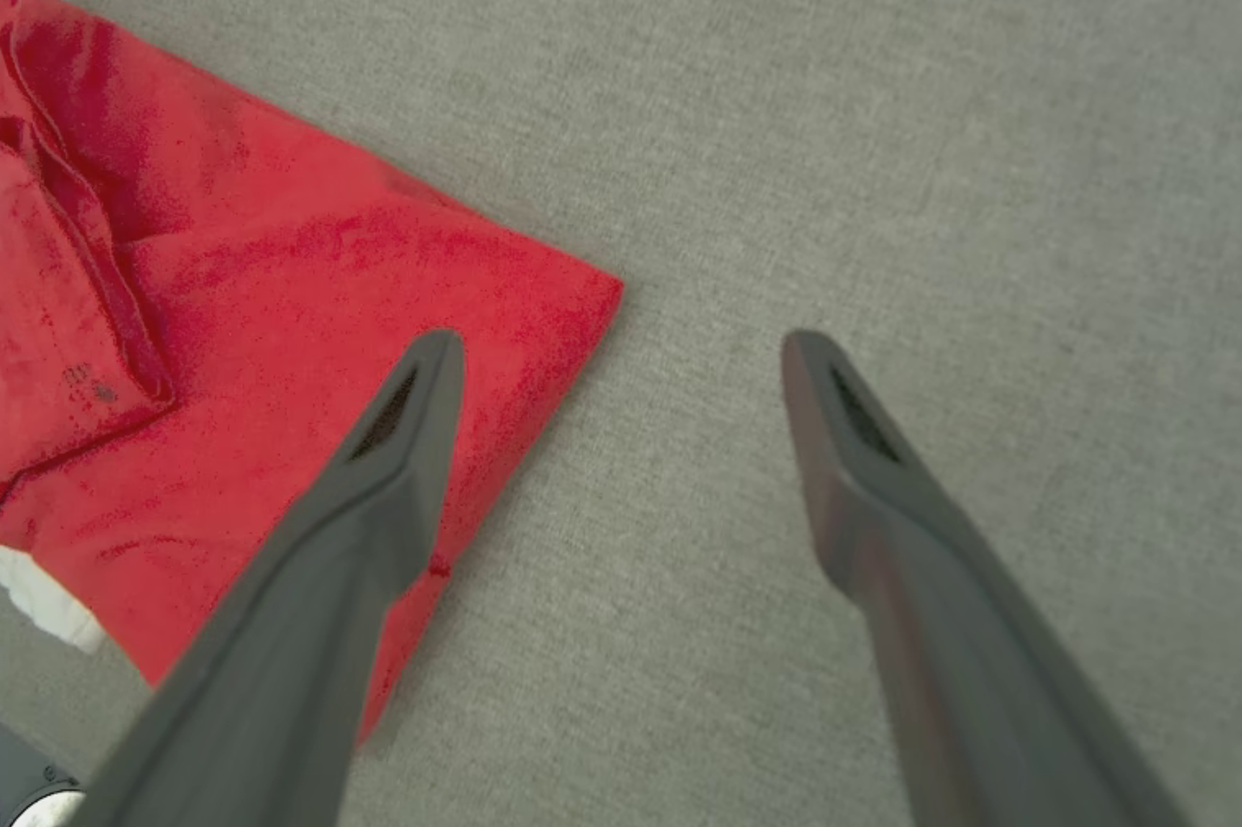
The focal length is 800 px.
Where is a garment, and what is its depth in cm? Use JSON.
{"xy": [217, 331], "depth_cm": 21.9}
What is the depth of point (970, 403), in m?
0.203
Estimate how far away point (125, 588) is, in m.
0.206
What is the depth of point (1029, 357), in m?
0.203
